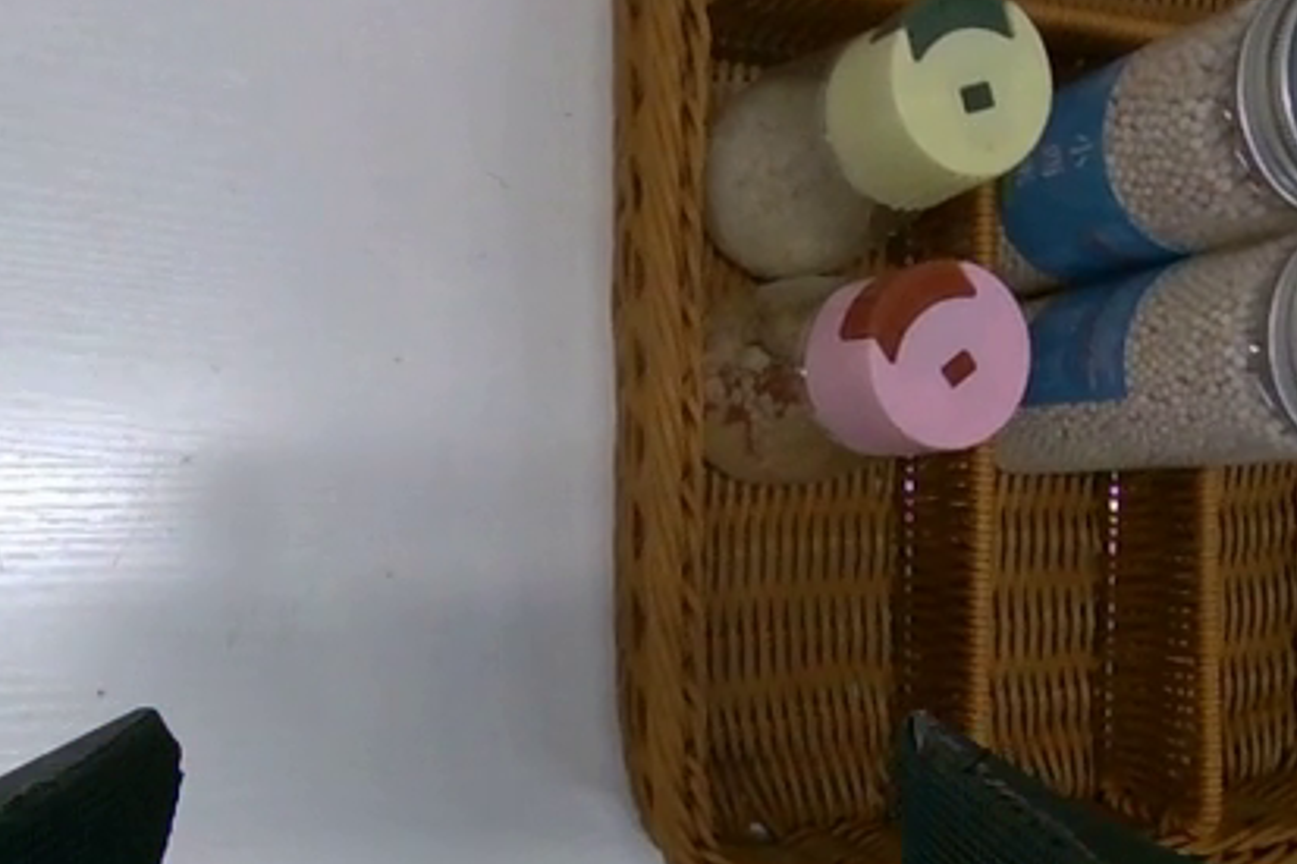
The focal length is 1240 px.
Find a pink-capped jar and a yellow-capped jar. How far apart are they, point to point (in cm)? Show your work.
Pink-capped jar: at (918, 359), depth ≈ 29.8 cm
Yellow-capped jar: at (940, 95), depth ≈ 29.7 cm
Offset in the image plane ≈ 6.4 cm
Depth offset = 29.8 - 29.7 = 0.1 cm
Straight-line distance = √(offset in the image plane² + depth offset²) = √(6.4² + 0.1²) = 6.4 cm
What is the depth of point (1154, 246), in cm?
33.9
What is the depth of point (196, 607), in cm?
36.4
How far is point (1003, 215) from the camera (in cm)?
37.9
